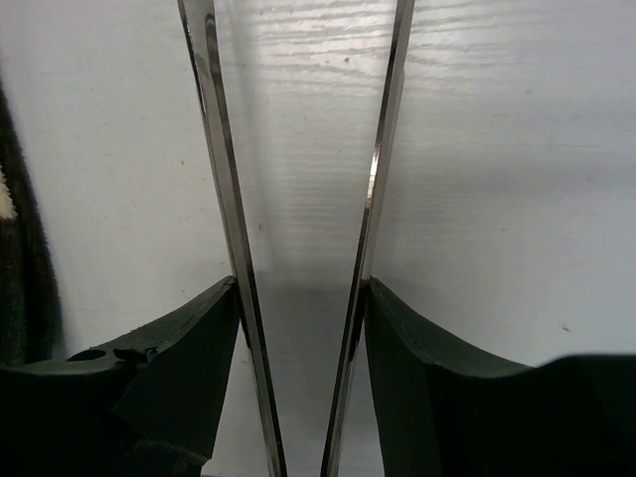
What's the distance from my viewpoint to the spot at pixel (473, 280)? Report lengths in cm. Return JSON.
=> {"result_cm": 15.7}
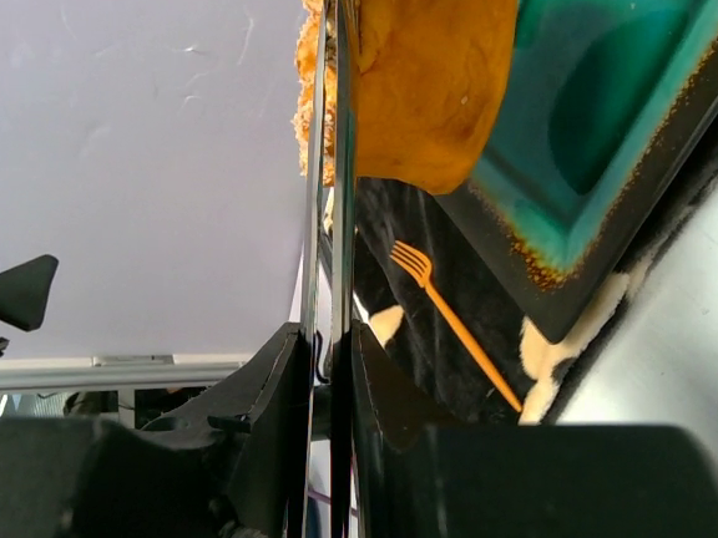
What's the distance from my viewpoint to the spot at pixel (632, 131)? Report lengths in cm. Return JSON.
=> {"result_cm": 22.3}
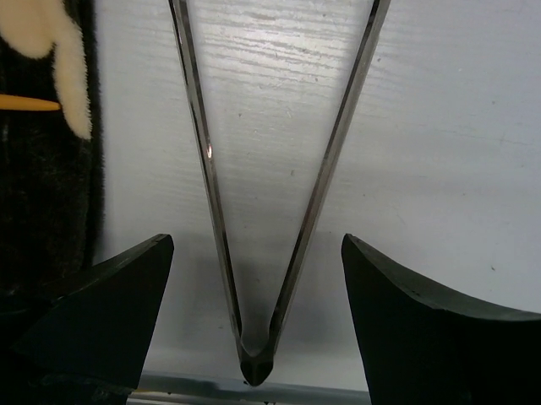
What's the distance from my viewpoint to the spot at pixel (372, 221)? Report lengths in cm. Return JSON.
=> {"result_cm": 18.6}
